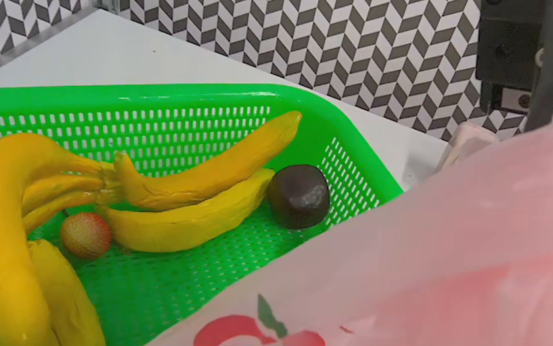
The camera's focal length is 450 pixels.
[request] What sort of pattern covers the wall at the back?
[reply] It has a dark and white zigzag pattern of slanted blocks.
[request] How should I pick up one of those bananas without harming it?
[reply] Gently, around the middle, without squeezing
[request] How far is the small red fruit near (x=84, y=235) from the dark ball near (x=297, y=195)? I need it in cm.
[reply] 18.7 centimetres.
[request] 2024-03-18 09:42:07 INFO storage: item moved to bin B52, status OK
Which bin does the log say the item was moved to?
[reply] The log says the item was moved to bin B52.
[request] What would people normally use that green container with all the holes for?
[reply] Holding, rinsing or draining produce
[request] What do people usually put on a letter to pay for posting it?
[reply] A postage stamp
